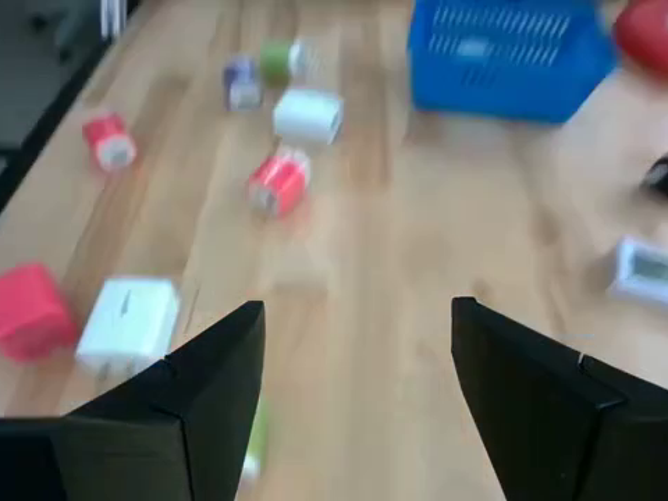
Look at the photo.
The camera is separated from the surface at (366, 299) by 28.1 cm.
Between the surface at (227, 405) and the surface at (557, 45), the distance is 45.6 cm.
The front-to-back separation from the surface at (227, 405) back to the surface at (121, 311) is 16.7 cm.
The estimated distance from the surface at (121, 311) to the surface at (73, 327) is 3.4 cm.
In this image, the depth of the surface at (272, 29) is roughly 47.5 cm.
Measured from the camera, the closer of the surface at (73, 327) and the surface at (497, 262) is the surface at (73, 327).
